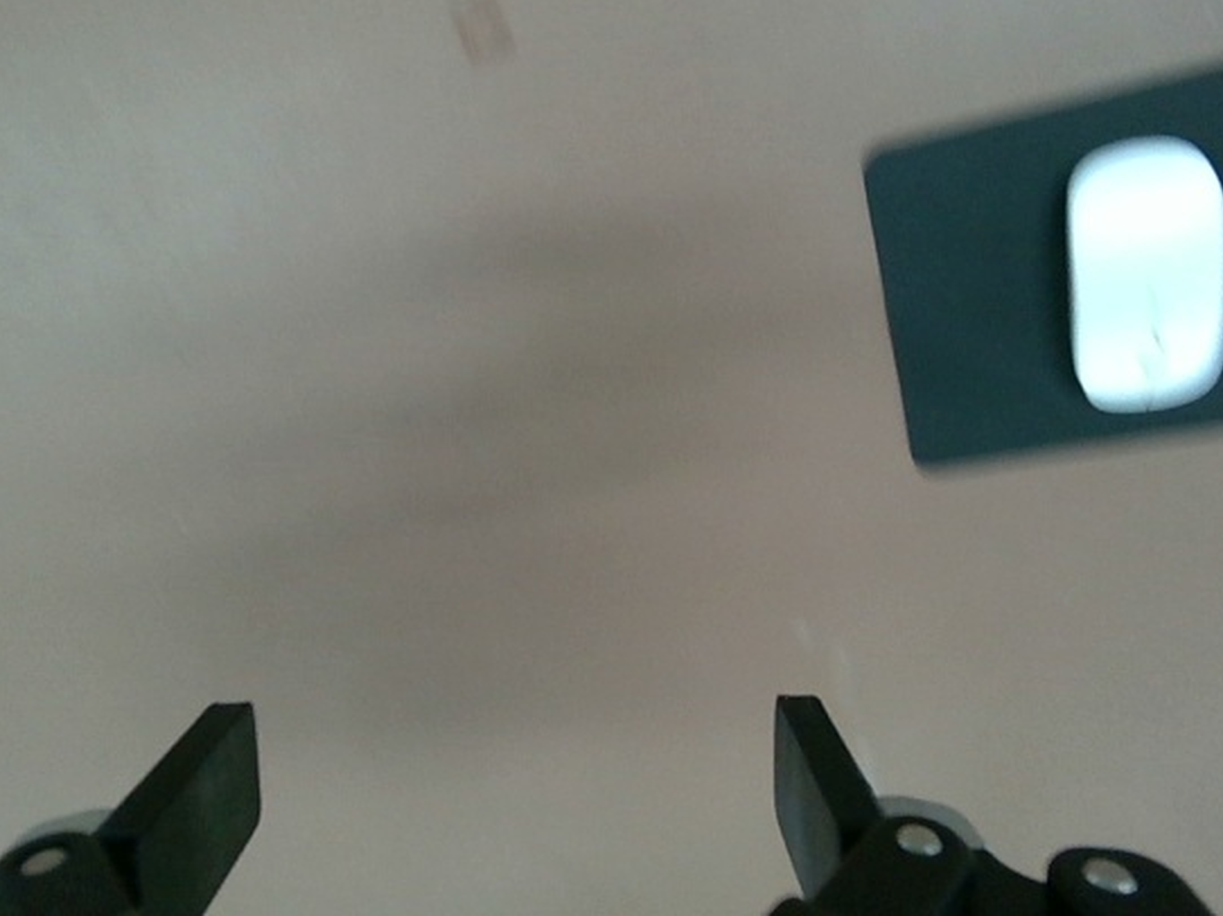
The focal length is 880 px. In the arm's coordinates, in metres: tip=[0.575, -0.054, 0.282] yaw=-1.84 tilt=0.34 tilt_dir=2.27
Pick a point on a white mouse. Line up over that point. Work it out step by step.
White mouse: pixel (1147, 222)
Going straight down, the gripper lands at: (670, 302)
Gap right in the image ≈ 0.200 m
Gap up in the image ≈ 0.045 m
Image right, in the arm's axes = (cos(yaw), sin(yaw)) = (cos(-1.84), sin(-1.84)) = (-0.266, -0.964)
Image up, in the arm's axes = (-sin(yaw), cos(yaw)) = (0.964, -0.266)
Move = gap right × image right + gap up × image up = 0.200 × (-0.266, -0.964) + 0.045 × (0.964, -0.266) = (-0.010, -0.205) m
Target = tip + move = (0.575, -0.054) + (-0.010, -0.205) = (0.565, -0.259) m
Length of the move = √((-0.010)² + (-0.205)²) = 0.205 m
Already lined up (within 0.02 m)? 0.205 ≥ 0.02, so no
